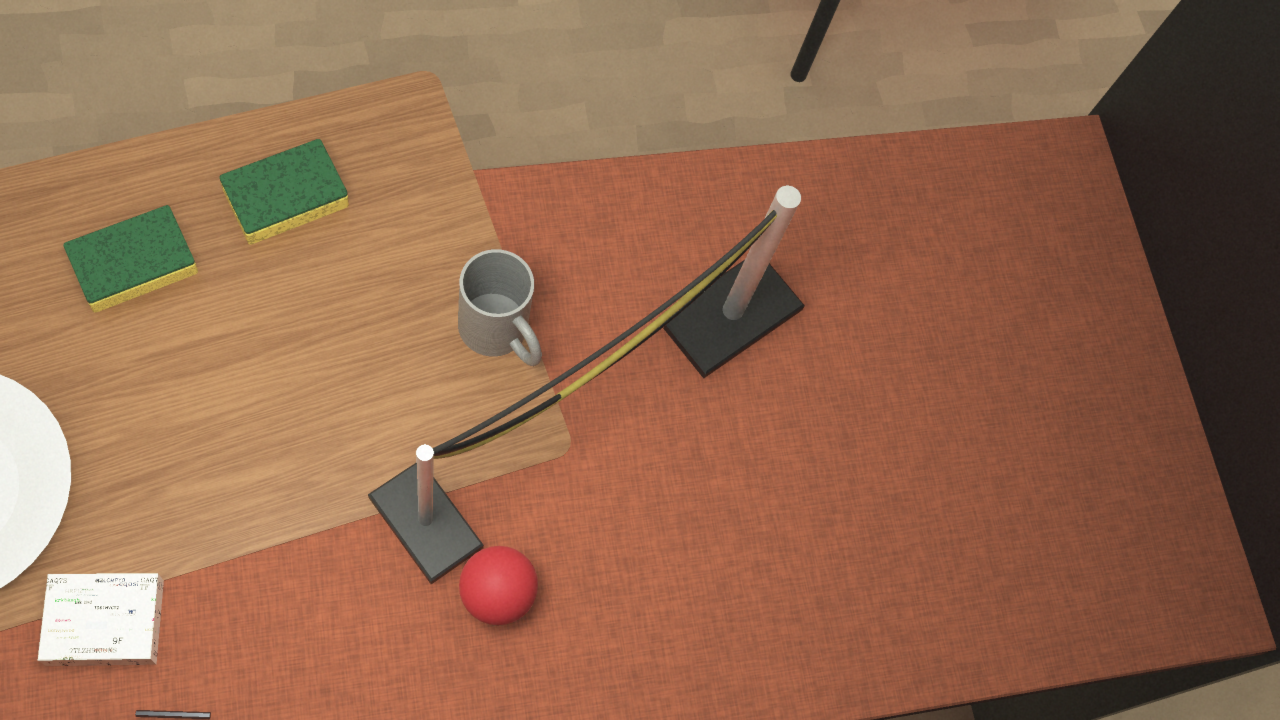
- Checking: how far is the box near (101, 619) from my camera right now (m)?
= 1.1
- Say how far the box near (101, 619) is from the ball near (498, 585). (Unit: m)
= 0.3
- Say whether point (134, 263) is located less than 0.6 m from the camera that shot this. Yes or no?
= no
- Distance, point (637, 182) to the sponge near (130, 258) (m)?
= 0.5
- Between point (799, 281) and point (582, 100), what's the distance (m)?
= 1.0
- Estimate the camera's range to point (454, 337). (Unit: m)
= 1.3
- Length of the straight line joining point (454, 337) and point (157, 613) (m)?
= 0.4
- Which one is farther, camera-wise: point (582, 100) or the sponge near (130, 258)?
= point (582, 100)
